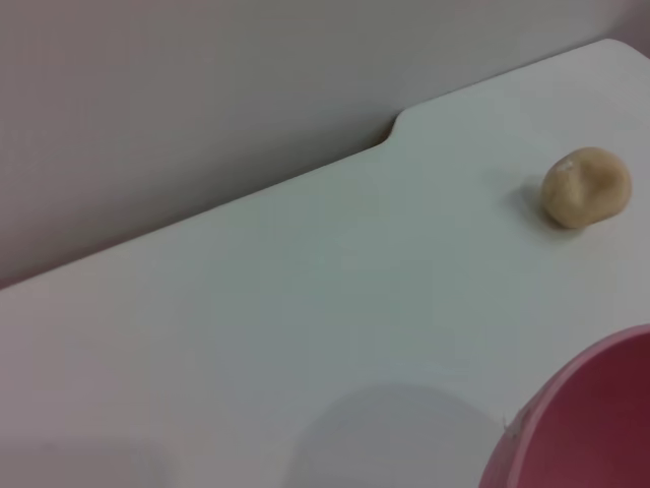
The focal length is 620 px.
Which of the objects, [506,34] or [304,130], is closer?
[304,130]

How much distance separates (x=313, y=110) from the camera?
428 millimetres

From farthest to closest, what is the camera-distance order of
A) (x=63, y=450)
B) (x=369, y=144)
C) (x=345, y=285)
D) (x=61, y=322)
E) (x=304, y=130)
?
(x=369, y=144), (x=304, y=130), (x=345, y=285), (x=61, y=322), (x=63, y=450)

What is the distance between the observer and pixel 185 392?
30.2cm

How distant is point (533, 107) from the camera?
571 mm

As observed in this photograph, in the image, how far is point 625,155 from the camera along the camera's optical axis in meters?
0.56

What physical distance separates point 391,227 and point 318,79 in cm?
10.9

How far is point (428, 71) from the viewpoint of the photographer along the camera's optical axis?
0.50 metres

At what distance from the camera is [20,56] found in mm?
261

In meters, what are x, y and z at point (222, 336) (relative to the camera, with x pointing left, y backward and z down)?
(0.050, -0.328, 0.047)

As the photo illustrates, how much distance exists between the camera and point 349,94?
17.52 inches

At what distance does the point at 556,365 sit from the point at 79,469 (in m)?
0.27

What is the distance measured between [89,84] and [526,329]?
0.935 ft

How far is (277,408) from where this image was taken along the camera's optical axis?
1.013 feet

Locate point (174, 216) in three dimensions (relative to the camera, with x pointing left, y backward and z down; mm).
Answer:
(94, -407, -20)

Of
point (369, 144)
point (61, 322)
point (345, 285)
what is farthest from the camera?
point (369, 144)

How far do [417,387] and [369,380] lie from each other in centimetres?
2.8

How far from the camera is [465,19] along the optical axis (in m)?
0.48

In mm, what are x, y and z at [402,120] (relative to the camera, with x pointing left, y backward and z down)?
(-69, -503, -102)

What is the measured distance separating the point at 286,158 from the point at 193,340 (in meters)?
0.17

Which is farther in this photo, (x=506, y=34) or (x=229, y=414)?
(x=506, y=34)

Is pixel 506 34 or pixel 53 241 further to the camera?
pixel 506 34

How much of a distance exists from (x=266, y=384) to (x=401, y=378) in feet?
0.25
